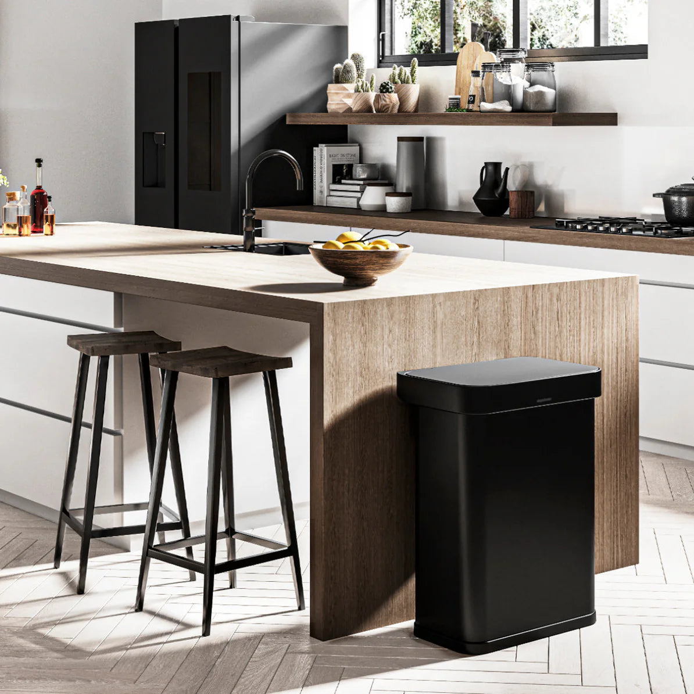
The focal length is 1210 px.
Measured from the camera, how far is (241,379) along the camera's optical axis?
3832 mm

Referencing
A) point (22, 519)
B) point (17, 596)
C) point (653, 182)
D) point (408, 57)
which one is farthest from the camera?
point (408, 57)

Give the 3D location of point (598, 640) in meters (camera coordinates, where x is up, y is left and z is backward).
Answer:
(-0.75, -0.64, -3.07)

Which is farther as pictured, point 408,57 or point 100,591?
point 408,57

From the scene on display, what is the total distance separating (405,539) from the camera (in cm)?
317

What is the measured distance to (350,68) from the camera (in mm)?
7141

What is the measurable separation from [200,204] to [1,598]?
403cm

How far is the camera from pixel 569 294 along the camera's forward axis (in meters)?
3.41

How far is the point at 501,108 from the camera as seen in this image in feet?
20.5

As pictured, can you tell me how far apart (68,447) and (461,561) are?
159 centimetres

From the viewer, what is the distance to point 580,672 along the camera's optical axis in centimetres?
287

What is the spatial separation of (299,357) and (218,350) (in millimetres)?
510

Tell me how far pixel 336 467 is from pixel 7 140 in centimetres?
528

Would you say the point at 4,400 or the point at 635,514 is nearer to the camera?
the point at 635,514

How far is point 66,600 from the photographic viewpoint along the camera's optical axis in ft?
11.1

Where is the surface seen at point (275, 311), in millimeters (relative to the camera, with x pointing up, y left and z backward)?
(90, 183, -3100)

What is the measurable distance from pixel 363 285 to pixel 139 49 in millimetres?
4690

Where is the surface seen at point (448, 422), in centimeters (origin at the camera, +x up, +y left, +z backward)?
(-18, -25, -293)

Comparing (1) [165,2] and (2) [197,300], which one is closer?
(2) [197,300]

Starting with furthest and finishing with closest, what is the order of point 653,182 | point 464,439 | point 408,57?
point 408,57, point 653,182, point 464,439

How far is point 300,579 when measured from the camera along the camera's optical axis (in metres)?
3.32

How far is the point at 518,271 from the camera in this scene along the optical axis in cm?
363

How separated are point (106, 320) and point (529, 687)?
1773 millimetres
